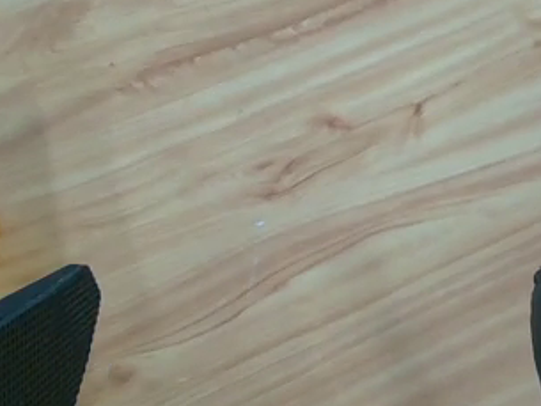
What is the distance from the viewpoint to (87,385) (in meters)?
0.31

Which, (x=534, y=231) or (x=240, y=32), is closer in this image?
(x=534, y=231)

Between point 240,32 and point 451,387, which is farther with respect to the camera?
point 240,32

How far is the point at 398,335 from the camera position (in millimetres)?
296

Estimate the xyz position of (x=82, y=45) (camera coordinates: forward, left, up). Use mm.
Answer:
(393, 93, 80)

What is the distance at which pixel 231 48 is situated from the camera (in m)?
0.38

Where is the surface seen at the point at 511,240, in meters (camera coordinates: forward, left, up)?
(0.306, -0.099, -0.015)

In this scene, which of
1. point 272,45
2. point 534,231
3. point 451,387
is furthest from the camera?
point 272,45

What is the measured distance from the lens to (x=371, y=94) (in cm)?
35.0

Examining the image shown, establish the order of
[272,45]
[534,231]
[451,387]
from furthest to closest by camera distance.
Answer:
1. [272,45]
2. [534,231]
3. [451,387]

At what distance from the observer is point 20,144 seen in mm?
371

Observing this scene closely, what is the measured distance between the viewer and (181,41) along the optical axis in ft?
1.26

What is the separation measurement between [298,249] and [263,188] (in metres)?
0.03

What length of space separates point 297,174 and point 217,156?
38mm

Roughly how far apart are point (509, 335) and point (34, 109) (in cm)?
24.5

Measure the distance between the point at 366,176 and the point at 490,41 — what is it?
0.09 metres

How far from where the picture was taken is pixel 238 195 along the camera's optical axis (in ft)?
1.11

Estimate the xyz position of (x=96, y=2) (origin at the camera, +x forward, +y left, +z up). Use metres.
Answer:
(0.406, 0.089, 0.105)

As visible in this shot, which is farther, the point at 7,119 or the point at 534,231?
the point at 7,119

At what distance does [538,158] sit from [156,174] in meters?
0.17

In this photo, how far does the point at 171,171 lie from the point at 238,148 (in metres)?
0.03

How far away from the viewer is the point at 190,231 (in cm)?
33.4

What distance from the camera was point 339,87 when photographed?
0.35 meters
